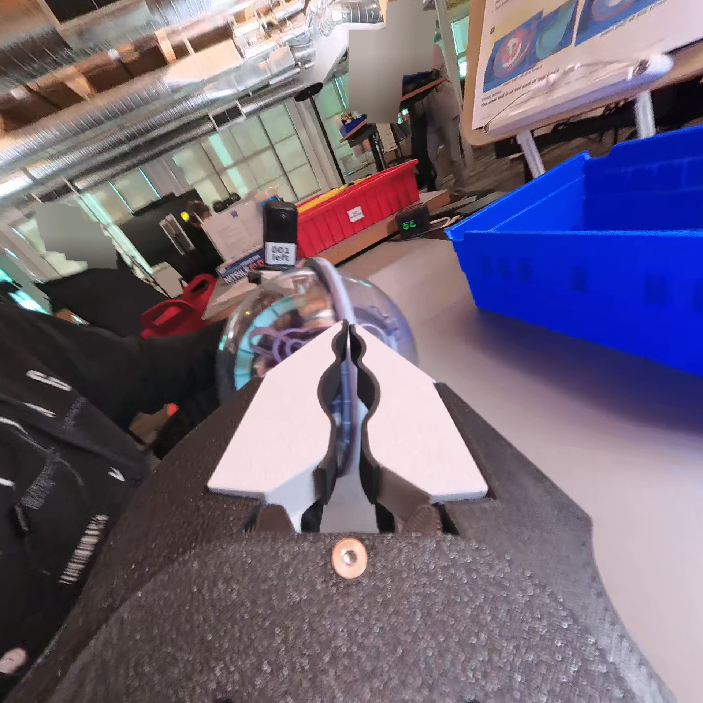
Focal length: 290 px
What distance separates the spot at 178,8 from the camera?
Options: 260.7 cm | 503.9 cm
260.7 cm
Estimate the distance between the camera and the maze ball seen at 266,315.
Options: 17.9 cm | 9.0 cm | 35.7 cm
17.9 cm
Which one is more in the foreground, the grey table seen at 532,437 or the spot at 41,144?
Options: the grey table seen at 532,437 | the spot at 41,144
the grey table seen at 532,437
